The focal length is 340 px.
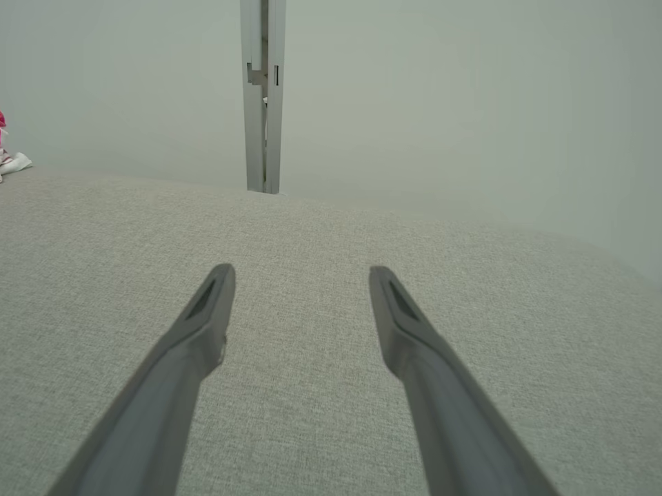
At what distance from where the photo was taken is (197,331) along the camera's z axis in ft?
0.259

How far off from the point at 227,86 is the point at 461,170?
1.659ft

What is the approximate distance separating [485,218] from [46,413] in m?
0.803

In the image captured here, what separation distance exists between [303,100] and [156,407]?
2.273ft

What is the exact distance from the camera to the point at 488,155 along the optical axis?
71.0 centimetres

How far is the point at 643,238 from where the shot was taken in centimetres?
78.0

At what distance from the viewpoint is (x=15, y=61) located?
25.24 inches

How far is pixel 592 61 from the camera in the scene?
0.619 m

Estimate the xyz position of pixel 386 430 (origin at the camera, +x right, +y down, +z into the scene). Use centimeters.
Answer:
(3.1, 10.4, 19.8)

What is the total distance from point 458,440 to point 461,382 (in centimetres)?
1.1

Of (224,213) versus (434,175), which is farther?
(434,175)

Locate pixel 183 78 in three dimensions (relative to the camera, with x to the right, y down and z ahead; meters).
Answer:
(-0.298, -0.346, 0.654)

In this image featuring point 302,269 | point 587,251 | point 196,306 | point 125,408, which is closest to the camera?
point 125,408

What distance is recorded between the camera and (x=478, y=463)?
58mm

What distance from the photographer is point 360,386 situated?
219 millimetres

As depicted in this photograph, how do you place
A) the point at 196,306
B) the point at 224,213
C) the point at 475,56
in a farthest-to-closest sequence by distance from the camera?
the point at 475,56 → the point at 224,213 → the point at 196,306

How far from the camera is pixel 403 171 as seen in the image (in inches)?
28.91

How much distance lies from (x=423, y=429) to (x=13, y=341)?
272 mm

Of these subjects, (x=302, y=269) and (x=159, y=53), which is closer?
(x=302, y=269)

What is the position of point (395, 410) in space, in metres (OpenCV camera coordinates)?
(0.038, 0.097, 0.209)

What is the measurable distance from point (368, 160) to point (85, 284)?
1.932 feet

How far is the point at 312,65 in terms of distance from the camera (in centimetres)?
63.8

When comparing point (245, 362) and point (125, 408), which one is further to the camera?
point (245, 362)
